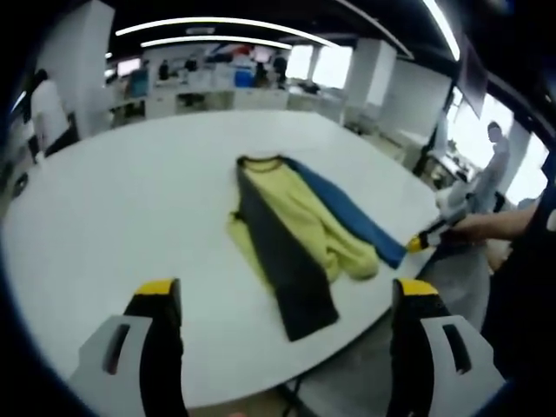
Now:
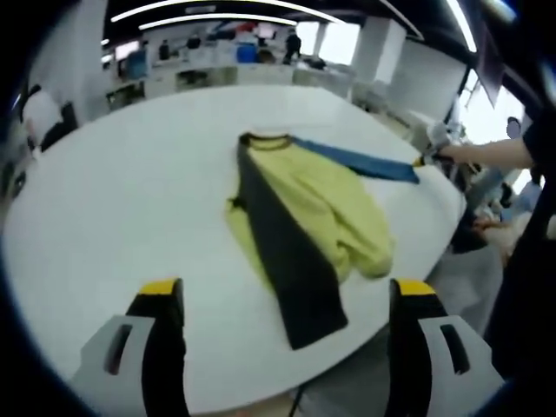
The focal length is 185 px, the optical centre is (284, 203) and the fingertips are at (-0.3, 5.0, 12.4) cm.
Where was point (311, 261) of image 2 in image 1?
[304, 264]
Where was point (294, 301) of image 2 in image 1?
[291, 297]
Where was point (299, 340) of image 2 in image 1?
[296, 333]
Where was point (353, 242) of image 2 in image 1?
[340, 248]
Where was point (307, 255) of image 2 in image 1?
[301, 259]
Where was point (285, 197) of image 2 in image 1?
[279, 211]
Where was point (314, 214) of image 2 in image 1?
[306, 225]
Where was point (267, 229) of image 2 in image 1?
[264, 238]
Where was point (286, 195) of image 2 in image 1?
[280, 210]
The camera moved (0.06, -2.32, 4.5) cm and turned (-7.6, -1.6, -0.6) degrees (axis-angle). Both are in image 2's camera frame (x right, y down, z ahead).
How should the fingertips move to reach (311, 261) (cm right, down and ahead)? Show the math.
Match in image 1: (304, 264)
Lens distortion: small
With the camera's turn undone = (304, 264) rotated by (7.6, 1.6, 0.6) degrees = (308, 238)
Shift in y = 238 - 261 = -23 px
Pixels from centre = 238 - 203 = 35 px
Depth = (focal length * move down - pixels from centre * move ahead) / shift = (185 * (-2.32) - 35 * 4.5) / (-23) = (-429.2 - 157.5) / (-23) = -586.7 / (-23) = 25.5 cm
Right of the camera: about 3.8 cm
Down from the camera: about 8.3 cm
From the fingertips = (right, down, depth) - fingertips = (3.8, 8.3, 25.5) - (-0.3, 5.0, 12.4) = (4.1, 3.3, 13.1) cm
Is that point where the fingertips would close? no
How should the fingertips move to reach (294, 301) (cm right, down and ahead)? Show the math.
Match in image 1: (291, 297)
Lens distortion: small
With the camera's turn undone = (291, 297) rotated by (7.6, 1.6, 0.6) degrees = (295, 268)
Shift in y = 268 - 301 = -33 px
Pixels from centre = 268 - 203 = 65 px
Depth = (focal length * move down - pixels from centre * move ahead) / shift = (185 * (-2.32) - 65 * 4.5) / (-33) = (-429.2 - 292.5) / (-33) = -721.7 / (-33) = 21.9 cm
Right of the camera: about 1.3 cm
Down from the camera: about 12.9 cm
From the fingertips = (right, down, depth) - fingertips = (1.3, 12.9, 21.9) - (-0.3, 5.0, 12.4) = (1.6, 7.9, 9.5) cm
Is that point where the fingertips would close? no
